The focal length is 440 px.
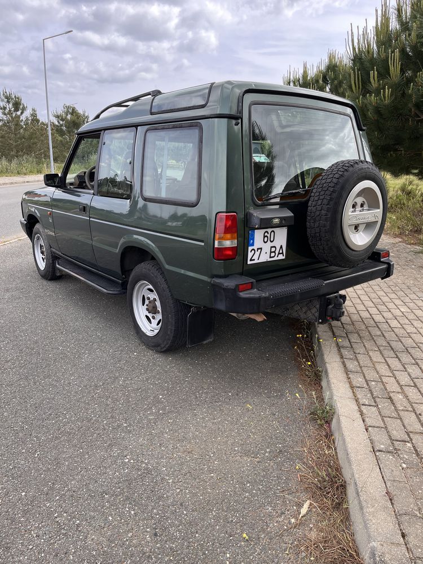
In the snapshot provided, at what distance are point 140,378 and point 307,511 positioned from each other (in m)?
1.75

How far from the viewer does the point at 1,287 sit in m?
5.82

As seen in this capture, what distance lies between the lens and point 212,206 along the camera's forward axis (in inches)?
118

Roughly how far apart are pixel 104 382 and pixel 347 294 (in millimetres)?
3030

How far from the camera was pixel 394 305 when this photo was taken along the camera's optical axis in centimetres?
481

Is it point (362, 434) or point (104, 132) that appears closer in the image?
point (362, 434)

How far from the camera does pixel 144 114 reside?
373 centimetres

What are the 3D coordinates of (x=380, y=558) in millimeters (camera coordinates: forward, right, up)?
(1792, 695, -1134)

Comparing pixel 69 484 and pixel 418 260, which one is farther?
pixel 418 260

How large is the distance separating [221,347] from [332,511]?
6.70 ft

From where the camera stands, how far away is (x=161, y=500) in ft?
7.57

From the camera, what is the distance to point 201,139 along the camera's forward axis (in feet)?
10.1

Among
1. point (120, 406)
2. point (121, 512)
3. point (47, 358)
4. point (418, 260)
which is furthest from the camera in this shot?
point (418, 260)

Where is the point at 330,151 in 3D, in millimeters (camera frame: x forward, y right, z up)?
(3607, 980, 1073)

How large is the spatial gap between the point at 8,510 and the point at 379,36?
356 inches

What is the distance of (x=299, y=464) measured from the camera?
100.0 inches

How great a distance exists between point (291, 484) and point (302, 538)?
1.17ft

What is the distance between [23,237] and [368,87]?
287 inches

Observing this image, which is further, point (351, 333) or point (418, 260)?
point (418, 260)

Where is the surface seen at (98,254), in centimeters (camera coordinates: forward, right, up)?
(457, -118, 29)

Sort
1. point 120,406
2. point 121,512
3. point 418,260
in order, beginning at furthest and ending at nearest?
point 418,260
point 120,406
point 121,512

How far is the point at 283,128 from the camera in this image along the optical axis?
328cm

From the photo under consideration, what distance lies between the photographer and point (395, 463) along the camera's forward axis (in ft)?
7.66
